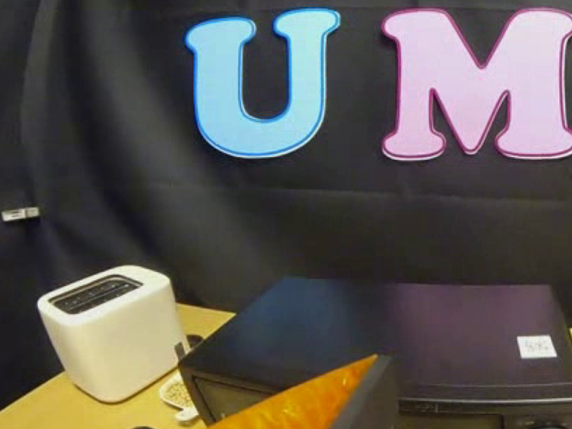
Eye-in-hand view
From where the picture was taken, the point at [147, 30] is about 93.0 centimeters away.
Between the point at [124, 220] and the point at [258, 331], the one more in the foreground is the point at [258, 331].
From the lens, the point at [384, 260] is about 84.4 centimeters away.
